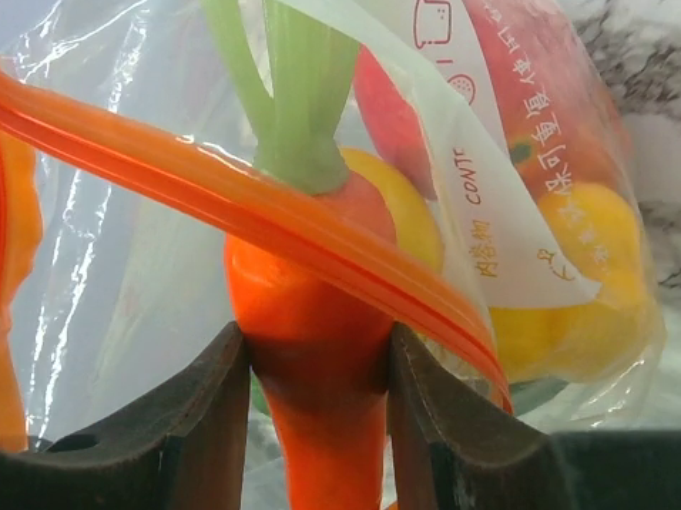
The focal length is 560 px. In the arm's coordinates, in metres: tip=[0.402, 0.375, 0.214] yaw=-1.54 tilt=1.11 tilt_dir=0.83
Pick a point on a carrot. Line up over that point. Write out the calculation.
Carrot: at (316, 338)
Spot straight below the gripper: (679, 255)
Offset right in the picture ≈ 0.019 m, ignoring height (the point only appears left of the landing spot because of the viewpoint)
Offset up in the picture ≈ 0.007 m, ignoring height (the point only appears below the landing spot because of the viewpoint)
Picture right, in the arm's axes = (cos(yaw), sin(yaw)) = (cos(-1.54), sin(-1.54)) = (0.031, -1.000)
Picture up, in the arm's axes = (-sin(yaw), cos(yaw)) = (1.000, 0.031)
Move = offset right × picture right + offset up × picture up = 0.019 × (0.031, -1.000) + 0.007 × (1.000, 0.031) = (0.008, -0.019) m
Target = tip + move = (0.402, 0.375) + (0.008, -0.019) = (0.410, 0.356) m
Distance to move = √(0.008² + (-0.019)²) = 0.021 m
Lined up to begin with (within 0.02 m)? 0.021 ≥ 0.02, so no
